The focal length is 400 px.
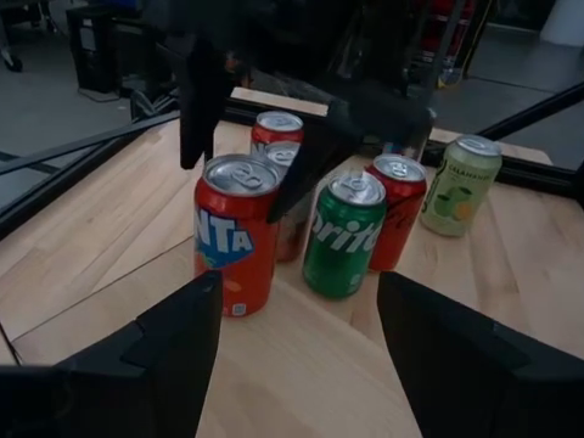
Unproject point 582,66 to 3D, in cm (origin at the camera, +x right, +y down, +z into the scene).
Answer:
(328.5, -173.3, 465.5)

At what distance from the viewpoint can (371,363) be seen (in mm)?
321

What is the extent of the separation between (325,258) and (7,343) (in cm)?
27.8

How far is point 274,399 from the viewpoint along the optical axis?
11.10 inches

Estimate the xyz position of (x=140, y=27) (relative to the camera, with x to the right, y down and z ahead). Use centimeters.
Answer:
(-109.4, -138.2, 277.2)

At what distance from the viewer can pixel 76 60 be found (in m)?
2.958

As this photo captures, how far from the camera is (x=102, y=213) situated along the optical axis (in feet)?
1.582

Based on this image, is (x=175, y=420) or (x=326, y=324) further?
(x=326, y=324)

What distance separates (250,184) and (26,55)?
430.2cm

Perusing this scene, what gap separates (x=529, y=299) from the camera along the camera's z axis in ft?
1.523

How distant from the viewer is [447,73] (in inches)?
151.24

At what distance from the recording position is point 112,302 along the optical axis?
0.324 m

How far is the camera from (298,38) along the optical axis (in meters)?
0.177

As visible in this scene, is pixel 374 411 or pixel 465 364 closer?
pixel 465 364

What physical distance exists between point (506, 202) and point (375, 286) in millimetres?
332

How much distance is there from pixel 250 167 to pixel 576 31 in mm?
6059

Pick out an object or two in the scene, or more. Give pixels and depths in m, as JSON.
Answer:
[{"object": "pale green can", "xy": [458, 184], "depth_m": 0.494}]

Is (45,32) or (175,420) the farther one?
(45,32)
